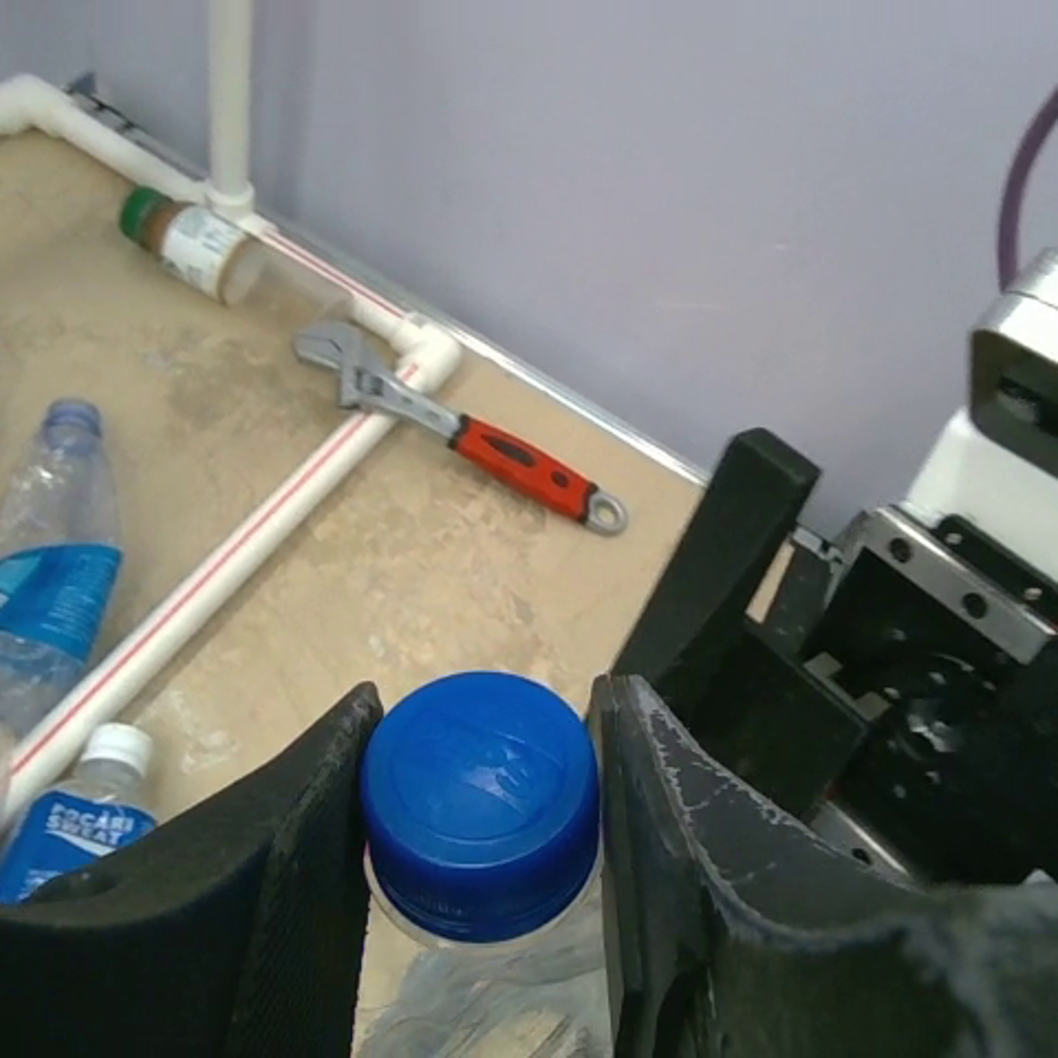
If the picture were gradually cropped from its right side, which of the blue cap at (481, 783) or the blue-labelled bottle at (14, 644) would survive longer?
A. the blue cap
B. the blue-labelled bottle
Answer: B
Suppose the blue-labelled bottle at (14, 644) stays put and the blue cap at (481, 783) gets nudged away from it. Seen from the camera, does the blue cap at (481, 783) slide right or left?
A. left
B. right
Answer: B
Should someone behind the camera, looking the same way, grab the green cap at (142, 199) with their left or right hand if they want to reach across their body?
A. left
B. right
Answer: B
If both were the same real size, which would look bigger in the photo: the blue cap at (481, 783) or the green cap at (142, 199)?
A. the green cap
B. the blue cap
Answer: B
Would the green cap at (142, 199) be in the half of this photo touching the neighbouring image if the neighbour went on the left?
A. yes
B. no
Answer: A
